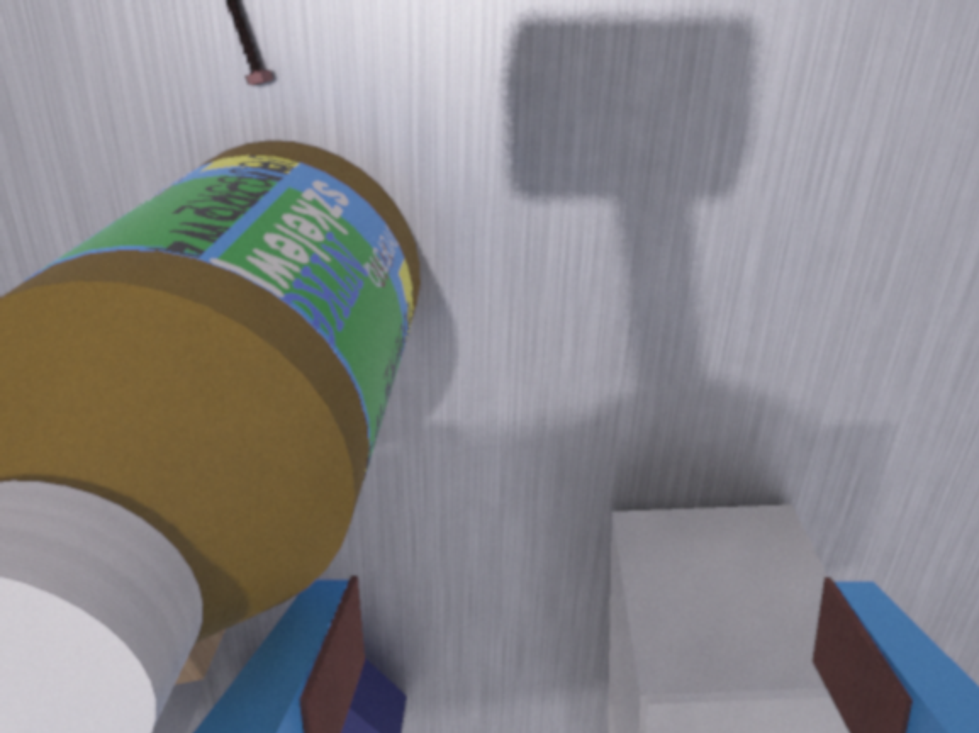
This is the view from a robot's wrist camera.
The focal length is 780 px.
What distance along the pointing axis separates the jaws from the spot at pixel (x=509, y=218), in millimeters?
Looks like 58 millimeters.
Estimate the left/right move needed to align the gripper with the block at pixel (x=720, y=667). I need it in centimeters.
About 2.9 centimeters to the right, I think.
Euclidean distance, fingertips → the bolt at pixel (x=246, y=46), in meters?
Distance is 0.125 meters.
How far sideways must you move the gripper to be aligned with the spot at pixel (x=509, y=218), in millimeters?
15 millimeters to the left, roughly.
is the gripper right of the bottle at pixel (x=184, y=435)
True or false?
True
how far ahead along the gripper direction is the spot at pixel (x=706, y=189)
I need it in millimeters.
About 57 millimeters.
